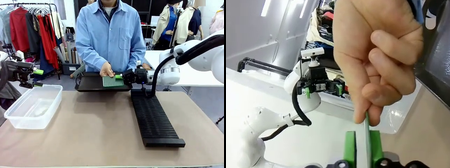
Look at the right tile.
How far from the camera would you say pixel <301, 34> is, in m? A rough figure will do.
5.92 meters
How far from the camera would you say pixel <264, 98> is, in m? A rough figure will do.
1.83 meters
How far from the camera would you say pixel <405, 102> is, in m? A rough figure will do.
0.55 meters
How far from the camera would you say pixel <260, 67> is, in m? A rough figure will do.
2.16 meters
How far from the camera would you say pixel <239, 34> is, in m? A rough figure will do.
2.45 meters
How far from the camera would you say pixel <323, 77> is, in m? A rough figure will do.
0.65 meters
